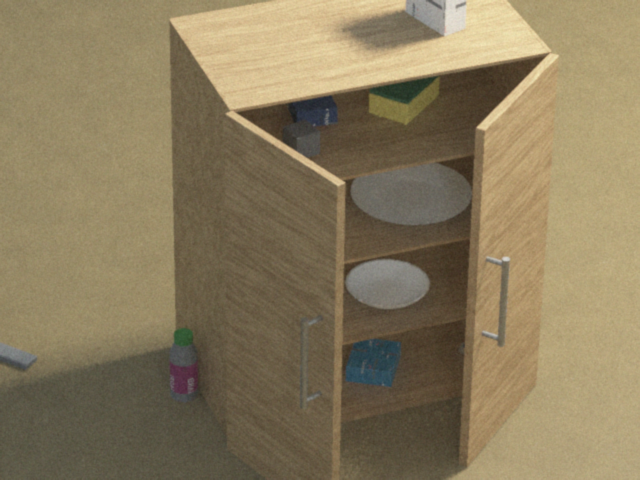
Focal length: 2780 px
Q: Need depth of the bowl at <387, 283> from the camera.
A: It's about 14.0 ft away.
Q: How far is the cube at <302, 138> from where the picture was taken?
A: About 13.1 ft from the camera.
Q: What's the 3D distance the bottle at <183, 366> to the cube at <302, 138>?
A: My estimate is 1.5 ft.
